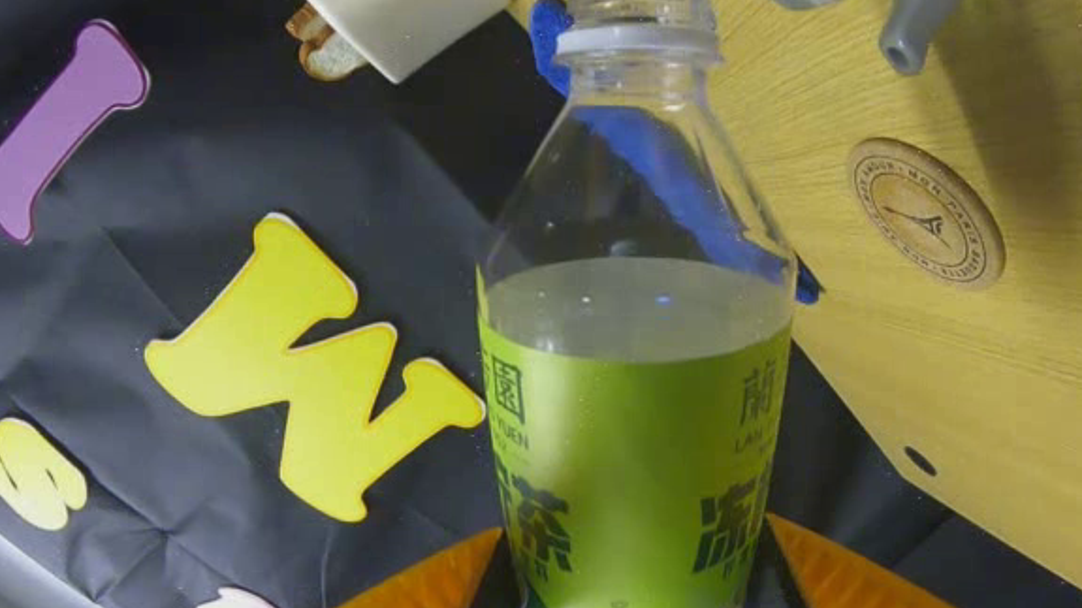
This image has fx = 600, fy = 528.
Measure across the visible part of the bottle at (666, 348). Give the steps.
True size ≈ 5.0 cm
Opposite edges: (482, 348), (787, 348)
Apparent size = 787 − 482 = 305 px
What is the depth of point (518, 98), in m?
0.57
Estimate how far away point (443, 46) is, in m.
0.49
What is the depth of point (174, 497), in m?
0.60
